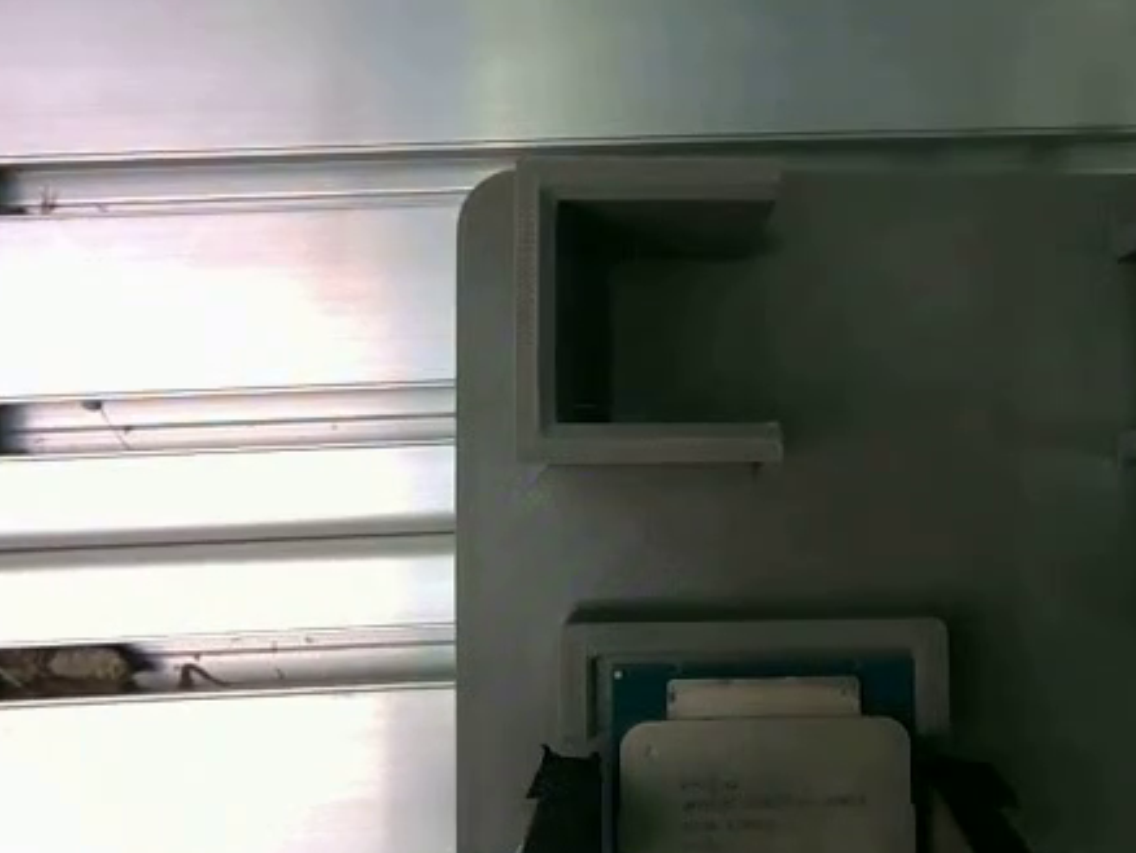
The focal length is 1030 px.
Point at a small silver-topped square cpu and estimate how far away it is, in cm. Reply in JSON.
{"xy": [763, 828], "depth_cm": 14.8}
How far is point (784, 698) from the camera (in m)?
0.152
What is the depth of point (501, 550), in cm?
16.3
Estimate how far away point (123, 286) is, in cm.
16.9
